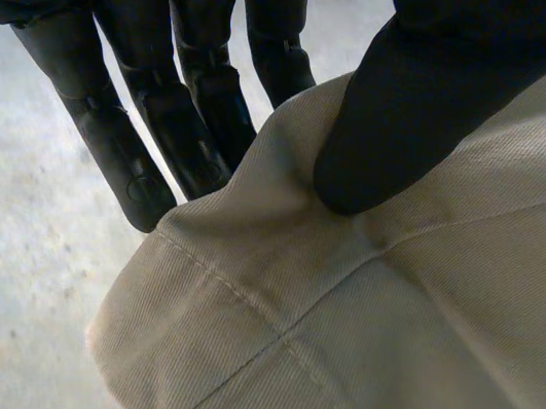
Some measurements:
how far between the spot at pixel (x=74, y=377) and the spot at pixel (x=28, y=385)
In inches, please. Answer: 2.6
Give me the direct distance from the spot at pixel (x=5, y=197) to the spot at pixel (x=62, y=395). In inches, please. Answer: 14.1
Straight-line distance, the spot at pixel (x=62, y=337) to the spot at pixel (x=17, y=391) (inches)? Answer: 3.7
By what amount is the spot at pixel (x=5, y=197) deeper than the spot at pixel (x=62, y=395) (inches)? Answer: 4.0
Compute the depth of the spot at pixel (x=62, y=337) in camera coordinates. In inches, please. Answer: 24.9
